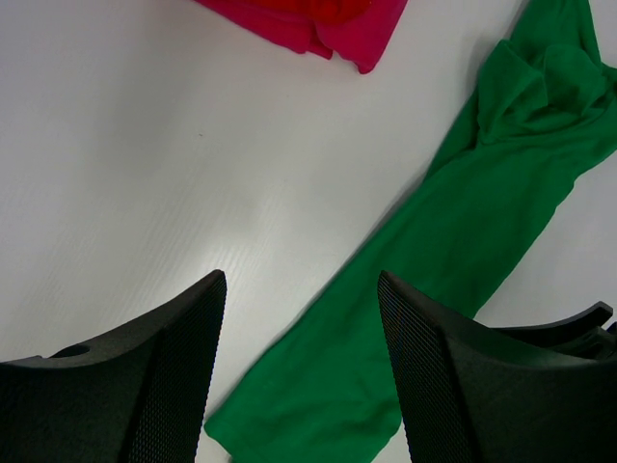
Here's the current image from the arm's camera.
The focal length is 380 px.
How much do the fingers need to go left or right to get in line with the green cloth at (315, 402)? Reply in plain English.
Answer:
The arm's lateral step to align the jaws with the green cloth is 1.0cm to the right.
How far is the green cloth beyond where the jaws currently end, along the gripper axis? Reply in plain English.
Answer:
Along where the gripper points, the separation between its tips and the green cloth is 2.9cm.
